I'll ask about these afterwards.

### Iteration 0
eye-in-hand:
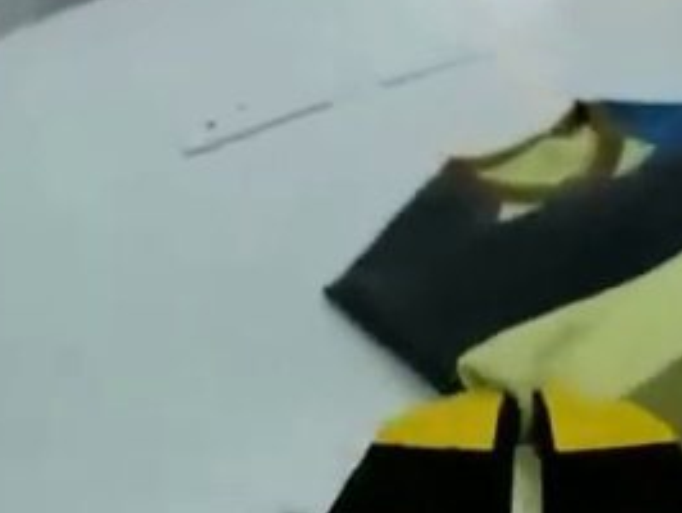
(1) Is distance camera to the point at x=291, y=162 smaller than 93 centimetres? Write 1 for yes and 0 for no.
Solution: 1
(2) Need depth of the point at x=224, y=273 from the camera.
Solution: about 32.4 centimetres
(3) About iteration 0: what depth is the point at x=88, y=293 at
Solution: about 32.9 centimetres

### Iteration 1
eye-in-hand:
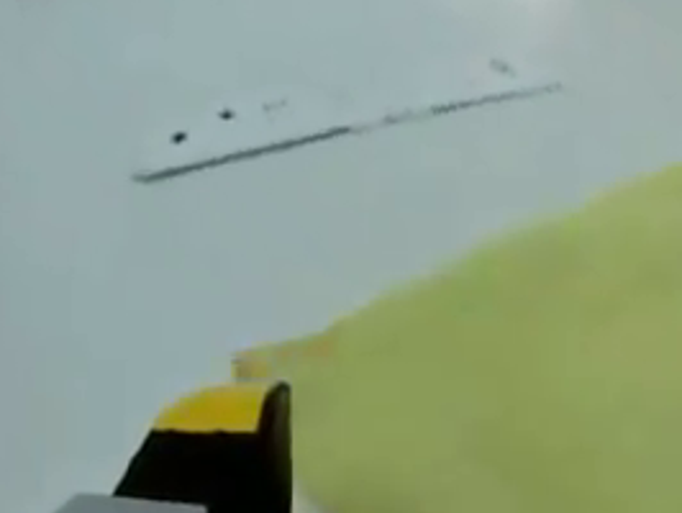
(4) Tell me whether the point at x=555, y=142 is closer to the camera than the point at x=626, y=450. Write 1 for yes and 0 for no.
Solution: 0
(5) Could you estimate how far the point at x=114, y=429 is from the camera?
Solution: about 18.9 centimetres
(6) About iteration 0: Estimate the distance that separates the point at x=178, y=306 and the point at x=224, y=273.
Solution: about 3.5 centimetres
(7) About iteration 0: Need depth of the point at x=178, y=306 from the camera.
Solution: about 31.2 centimetres
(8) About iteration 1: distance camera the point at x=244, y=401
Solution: about 10.7 centimetres
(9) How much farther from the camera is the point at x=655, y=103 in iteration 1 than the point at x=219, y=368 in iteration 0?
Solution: 6.2 centimetres
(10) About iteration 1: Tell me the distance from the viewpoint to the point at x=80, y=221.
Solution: about 26.6 centimetres
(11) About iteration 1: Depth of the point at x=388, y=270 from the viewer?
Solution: about 24.0 centimetres
